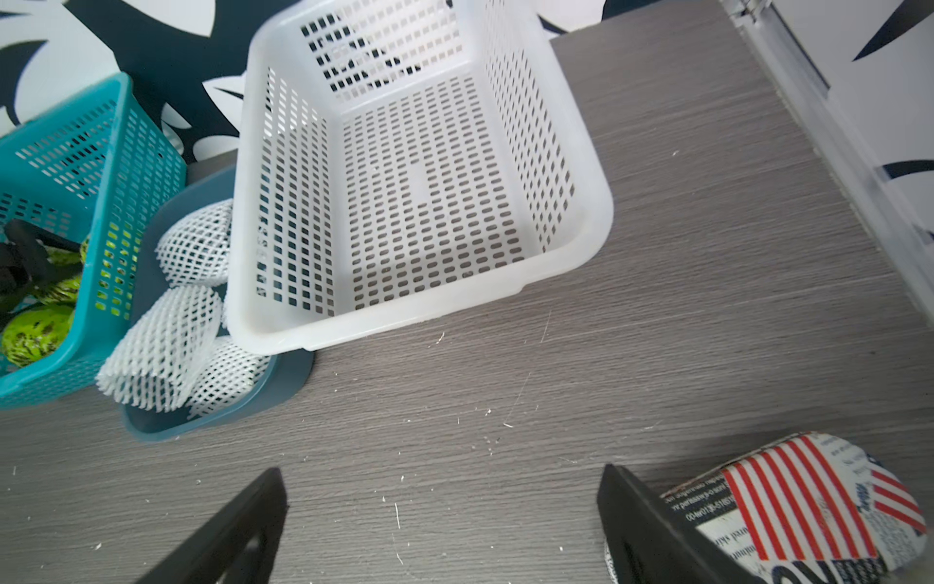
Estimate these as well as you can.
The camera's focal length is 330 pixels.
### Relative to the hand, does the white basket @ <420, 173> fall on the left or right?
left

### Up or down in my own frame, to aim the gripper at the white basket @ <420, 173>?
up

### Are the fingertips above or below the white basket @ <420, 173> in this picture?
below

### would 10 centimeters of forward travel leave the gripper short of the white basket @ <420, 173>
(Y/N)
Y

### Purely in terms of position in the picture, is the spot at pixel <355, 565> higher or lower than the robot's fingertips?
lower

